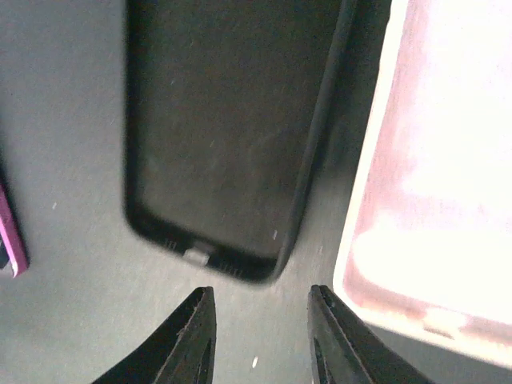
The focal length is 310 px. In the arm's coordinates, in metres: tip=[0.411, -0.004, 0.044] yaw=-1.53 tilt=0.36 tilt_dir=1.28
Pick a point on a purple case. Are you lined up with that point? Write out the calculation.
Purple case: pixel (13, 259)
Where the gripper would land: (288, 251)
Error right in the image ~ -0.177 m
Error up in the image ~ -0.039 m
Image right, in the arm's axes = (cos(yaw), sin(yaw)) = (cos(-1.53), sin(-1.53)) = (0.041, -0.999)
Image up, in the arm's axes = (-sin(yaw), cos(yaw)) = (0.999, 0.041)
Move = error right * image right + error up * image up = -0.177 * (0.041, -0.999) + (-0.039) * (0.999, 0.041) = (-0.046, 0.175) m
Target = tip + move = (0.411, -0.004) + (-0.046, 0.175) = (0.365, 0.171) m
Length of the move = sqrt((-0.046)**2 + 0.175**2) = 0.181 m
Lined up (within 0.02 m)? 0.181 >= 0.02, so no
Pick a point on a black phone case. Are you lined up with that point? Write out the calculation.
Black phone case: pixel (237, 262)
Where the gripper would land: (288, 251)
Error right in the image ~ -0.023 m
Error up in the image ~ -0.010 m
Image right, in the arm's axes = (cos(yaw), sin(yaw)) = (cos(-1.53), sin(-1.53)) = (0.041, -0.999)
Image up, in the arm's axes = (-sin(yaw), cos(yaw)) = (0.999, 0.041)
Move = error right * image right + error up * image up = -0.023 * (0.041, -0.999) + (-0.010) * (0.999, 0.041) = (-0.011, 0.023) m
Target = tip + move = (0.411, -0.004) + (-0.011, 0.023) = (0.400, 0.019) m
Length of the move = sqrt((-0.011)**2 + 0.023**2) = 0.025 m
Lined up (within 0.02 m)? 0.025 >= 0.02, so no
